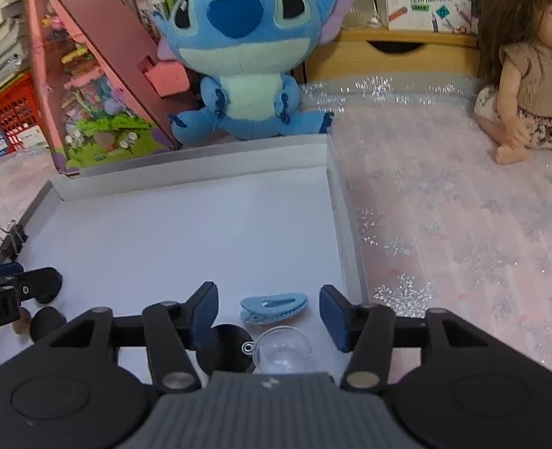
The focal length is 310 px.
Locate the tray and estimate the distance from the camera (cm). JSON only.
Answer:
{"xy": [191, 240], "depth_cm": 23.5}

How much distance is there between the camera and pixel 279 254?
0.708 ft

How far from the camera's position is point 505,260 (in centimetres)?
18.2

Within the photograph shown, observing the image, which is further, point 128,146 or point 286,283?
point 128,146

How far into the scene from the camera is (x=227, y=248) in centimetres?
22.6

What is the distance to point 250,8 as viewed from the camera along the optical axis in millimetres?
217

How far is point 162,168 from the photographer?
276 mm

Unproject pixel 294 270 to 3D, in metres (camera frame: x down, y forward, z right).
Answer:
(0.030, 0.206, 0.012)

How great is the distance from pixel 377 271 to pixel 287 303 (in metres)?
0.06

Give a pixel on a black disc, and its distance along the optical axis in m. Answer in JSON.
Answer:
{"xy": [224, 346], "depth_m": 0.163}

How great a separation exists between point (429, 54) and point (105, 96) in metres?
0.39

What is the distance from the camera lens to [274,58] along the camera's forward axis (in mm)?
256

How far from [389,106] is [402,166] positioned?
0.11 metres

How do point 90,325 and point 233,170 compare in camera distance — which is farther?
point 233,170

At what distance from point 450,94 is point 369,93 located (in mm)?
107

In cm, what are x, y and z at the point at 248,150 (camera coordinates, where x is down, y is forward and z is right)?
(-6.4, 26.5, -2.4)

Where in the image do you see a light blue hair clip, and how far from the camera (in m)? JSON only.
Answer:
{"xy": [274, 307], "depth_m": 0.176}

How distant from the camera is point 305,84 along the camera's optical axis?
0.35 m

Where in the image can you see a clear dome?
(282, 353)

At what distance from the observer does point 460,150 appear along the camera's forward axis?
26.9cm

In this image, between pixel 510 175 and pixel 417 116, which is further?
pixel 417 116
